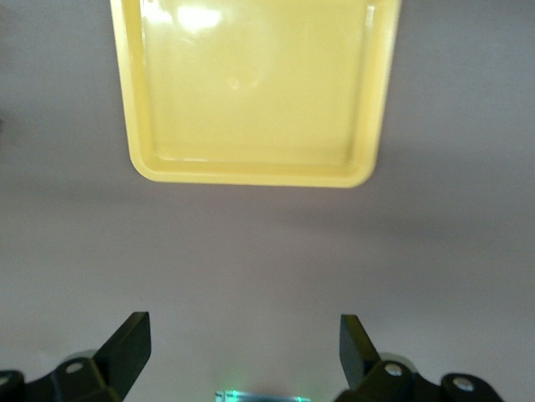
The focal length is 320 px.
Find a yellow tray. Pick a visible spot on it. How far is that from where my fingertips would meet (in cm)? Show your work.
Where the fingertips would meet: pixel (248, 320), depth ≈ 16.4 cm
Yellow tray: pixel (246, 91), depth ≈ 43.7 cm
Forward = object depth − fingertip depth = 43.7 − 16.4 = 27.3 cm
Right of the fingertips ≈ -2.1 cm
Down from the fingertips ≈ -20.9 cm
Distance = √(forward² + right² + down²) = √(27.3² + (-2.1)² + (-20.9)²) = 34.4 cm
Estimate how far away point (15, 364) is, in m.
0.618
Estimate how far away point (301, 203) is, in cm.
49.4
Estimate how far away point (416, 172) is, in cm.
47.6
